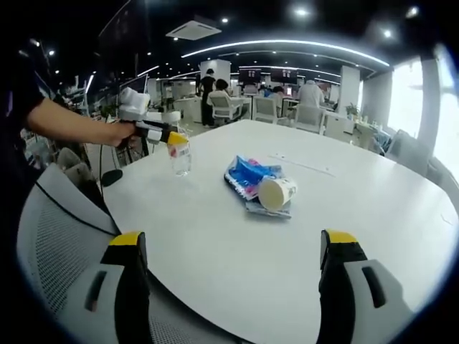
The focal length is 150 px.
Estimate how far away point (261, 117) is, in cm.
261.7
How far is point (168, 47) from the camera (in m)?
3.428
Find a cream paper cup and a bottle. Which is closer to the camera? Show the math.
Cream paper cup: pixel (277, 191), depth ≈ 30.6 cm
Bottle: pixel (179, 152), depth ≈ 36.5 cm
Compare the depths: 30.6 < 36.5
Closer to the camera: cream paper cup
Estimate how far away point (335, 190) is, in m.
0.411
